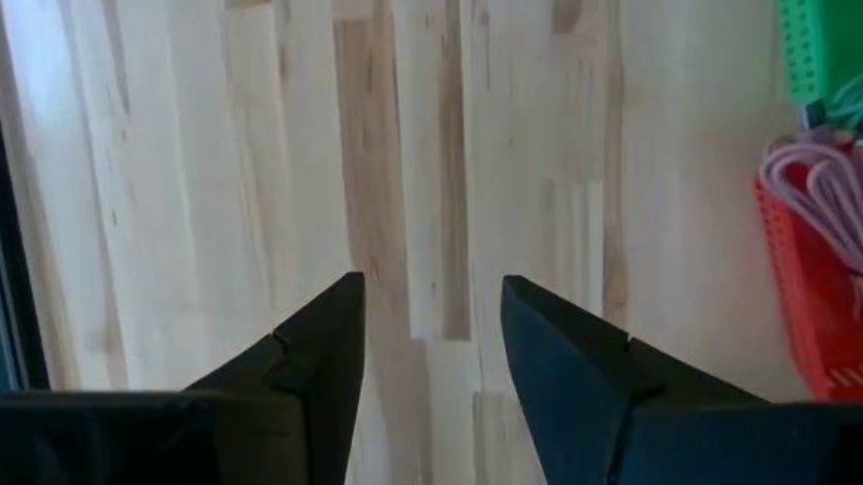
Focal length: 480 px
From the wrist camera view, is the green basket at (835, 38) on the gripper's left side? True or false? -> False
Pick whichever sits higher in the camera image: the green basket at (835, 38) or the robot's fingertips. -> The green basket at (835, 38)
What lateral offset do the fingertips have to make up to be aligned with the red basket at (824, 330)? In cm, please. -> Right 22.1 centimeters
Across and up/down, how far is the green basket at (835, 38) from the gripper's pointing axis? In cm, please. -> Right 19.4 centimeters / up 5.9 centimeters
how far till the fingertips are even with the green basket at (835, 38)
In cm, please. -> About 13.9 centimeters
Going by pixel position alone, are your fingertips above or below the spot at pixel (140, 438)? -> Above
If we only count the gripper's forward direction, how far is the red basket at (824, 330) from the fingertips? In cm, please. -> About 12.3 centimeters
